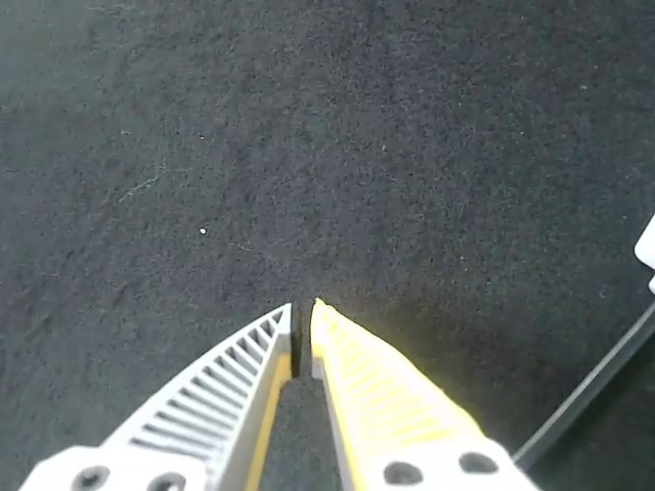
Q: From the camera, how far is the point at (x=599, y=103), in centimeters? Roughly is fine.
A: The point at (x=599, y=103) sits about 16 centimeters away.
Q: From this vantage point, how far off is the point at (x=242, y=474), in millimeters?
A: About 84 millimeters from the camera.
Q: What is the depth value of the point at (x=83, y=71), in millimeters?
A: Depth: 227 millimeters.
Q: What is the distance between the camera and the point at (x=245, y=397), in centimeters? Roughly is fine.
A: The depth is 9 centimeters.
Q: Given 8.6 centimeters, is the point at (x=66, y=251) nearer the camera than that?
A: No.
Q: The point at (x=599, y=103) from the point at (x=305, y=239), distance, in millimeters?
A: Roughly 114 millimeters.
